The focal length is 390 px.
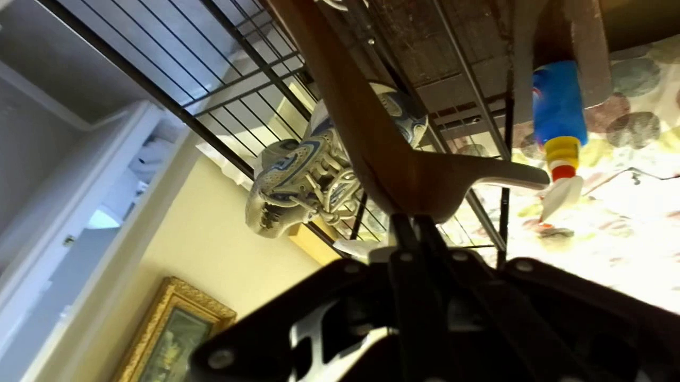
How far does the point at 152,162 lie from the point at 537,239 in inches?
93.00

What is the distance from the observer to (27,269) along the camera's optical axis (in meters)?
2.026

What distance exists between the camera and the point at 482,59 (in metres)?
0.671

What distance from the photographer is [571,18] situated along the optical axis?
580mm

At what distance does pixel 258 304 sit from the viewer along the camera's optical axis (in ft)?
5.045

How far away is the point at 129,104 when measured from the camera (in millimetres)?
2486

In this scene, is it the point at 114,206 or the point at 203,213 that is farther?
the point at 114,206

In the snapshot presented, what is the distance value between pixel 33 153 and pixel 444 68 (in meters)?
2.812

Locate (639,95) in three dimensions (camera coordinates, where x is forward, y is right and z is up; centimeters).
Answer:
(111.1, 84.6, 28.0)

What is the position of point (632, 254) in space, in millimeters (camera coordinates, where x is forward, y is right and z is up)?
(1626, 1210, -256)

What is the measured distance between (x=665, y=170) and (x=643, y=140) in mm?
167

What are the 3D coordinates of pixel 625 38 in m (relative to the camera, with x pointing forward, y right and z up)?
(1.292, 0.937, 0.512)

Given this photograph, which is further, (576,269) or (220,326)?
(576,269)

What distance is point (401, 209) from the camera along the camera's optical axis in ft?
0.584

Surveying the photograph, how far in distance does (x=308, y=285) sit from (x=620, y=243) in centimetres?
188.6

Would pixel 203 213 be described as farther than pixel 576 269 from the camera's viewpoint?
No

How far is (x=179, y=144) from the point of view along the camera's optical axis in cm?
163.6

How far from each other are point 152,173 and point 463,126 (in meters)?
2.393

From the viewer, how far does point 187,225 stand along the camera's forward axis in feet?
4.579

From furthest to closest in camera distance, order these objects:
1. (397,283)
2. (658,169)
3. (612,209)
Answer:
(612,209) → (658,169) → (397,283)

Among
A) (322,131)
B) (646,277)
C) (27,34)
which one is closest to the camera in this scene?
(322,131)

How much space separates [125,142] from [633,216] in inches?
105.51

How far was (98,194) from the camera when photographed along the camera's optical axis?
7.564ft
